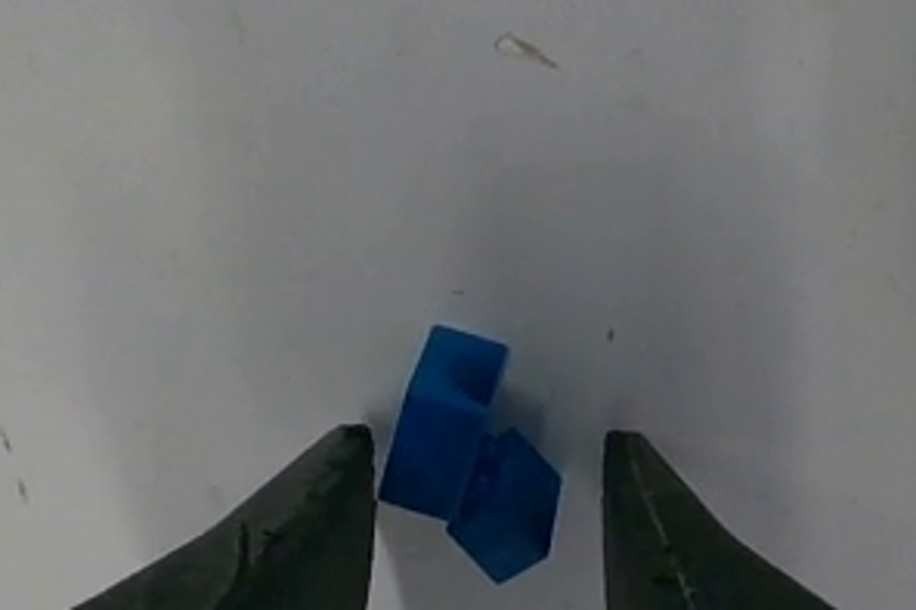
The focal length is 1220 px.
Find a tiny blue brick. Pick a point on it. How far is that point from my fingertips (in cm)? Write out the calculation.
Where the fingertips would meet: at (482, 458), depth ≈ 14.9 cm
Tiny blue brick: at (456, 376), depth ≈ 14.1 cm
Ahead = object depth − fingertip depth = 14.1 − 14.9 = -0.8 cm
Right of the fingertips ≈ -0.3 cm
Down from the fingertips ≈ -1.0 cm
Total distance = √(ahead² + right² + down²) = √((-0.8)² + (-0.3)² + (-1.0)²) = 1.3 cm
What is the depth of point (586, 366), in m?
0.144
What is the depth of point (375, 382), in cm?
14.9
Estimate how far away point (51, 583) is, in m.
0.171
